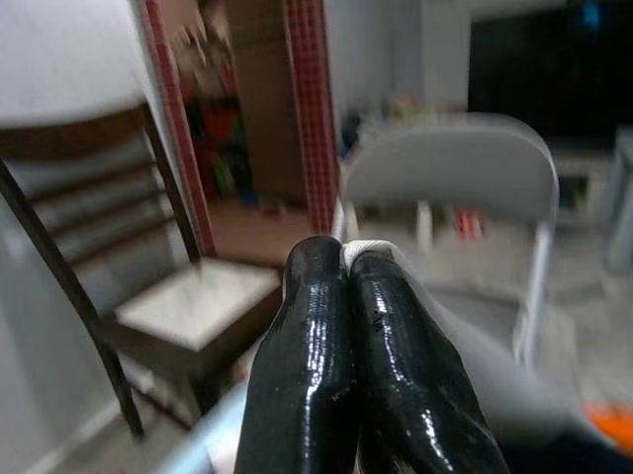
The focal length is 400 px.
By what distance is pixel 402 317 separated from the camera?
6.5cm

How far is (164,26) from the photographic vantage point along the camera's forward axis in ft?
3.524

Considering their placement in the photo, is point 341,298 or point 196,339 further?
point 196,339

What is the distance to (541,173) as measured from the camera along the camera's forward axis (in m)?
0.683

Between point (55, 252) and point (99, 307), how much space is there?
0.234m

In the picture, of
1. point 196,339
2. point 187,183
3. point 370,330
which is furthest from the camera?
point 187,183

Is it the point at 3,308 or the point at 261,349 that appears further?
the point at 3,308

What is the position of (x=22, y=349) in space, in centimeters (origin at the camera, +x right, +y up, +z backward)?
(-66.6, -25.1, -89.1)

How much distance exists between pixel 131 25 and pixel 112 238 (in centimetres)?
54.2

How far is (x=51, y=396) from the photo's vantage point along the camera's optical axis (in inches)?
37.48

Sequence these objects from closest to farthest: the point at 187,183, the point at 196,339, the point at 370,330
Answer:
the point at 370,330
the point at 196,339
the point at 187,183

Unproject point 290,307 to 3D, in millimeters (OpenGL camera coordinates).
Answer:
(-5, -13, -71)

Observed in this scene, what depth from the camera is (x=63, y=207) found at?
922mm

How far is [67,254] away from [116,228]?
0.135 metres

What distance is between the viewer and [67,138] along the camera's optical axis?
86.8 centimetres

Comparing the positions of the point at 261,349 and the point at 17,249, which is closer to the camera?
the point at 261,349

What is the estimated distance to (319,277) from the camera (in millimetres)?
77

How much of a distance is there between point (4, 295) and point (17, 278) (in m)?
0.041

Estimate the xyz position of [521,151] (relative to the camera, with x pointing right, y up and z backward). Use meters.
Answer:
(0.357, 0.152, -0.708)

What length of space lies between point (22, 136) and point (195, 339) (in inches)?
21.28

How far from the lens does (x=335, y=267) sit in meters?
0.083

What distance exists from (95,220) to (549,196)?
0.961 m

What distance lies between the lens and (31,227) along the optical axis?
0.819m
